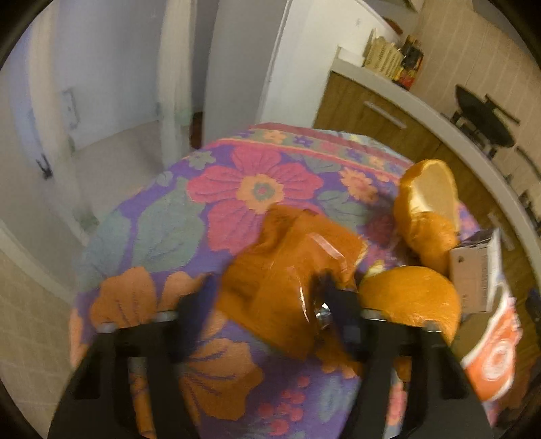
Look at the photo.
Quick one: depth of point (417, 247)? 142 millimeters.
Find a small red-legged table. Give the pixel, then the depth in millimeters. Small red-legged table not found.
